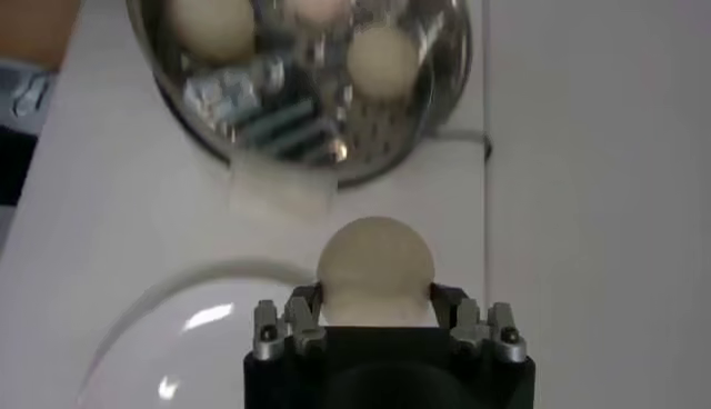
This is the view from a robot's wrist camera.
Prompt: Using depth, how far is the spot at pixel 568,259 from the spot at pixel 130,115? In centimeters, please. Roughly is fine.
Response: approximately 62 cm

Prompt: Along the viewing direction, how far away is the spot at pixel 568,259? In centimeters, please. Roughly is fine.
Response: approximately 53 cm

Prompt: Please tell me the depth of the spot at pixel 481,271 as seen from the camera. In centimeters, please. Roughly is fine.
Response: approximately 54 cm

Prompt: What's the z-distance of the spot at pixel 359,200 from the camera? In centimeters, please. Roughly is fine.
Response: approximately 51 cm

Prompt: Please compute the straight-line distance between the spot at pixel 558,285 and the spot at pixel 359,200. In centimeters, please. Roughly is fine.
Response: approximately 31 cm

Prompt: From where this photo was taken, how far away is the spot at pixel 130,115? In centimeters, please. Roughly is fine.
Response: approximately 45 cm

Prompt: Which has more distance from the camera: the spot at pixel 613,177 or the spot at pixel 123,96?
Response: the spot at pixel 613,177

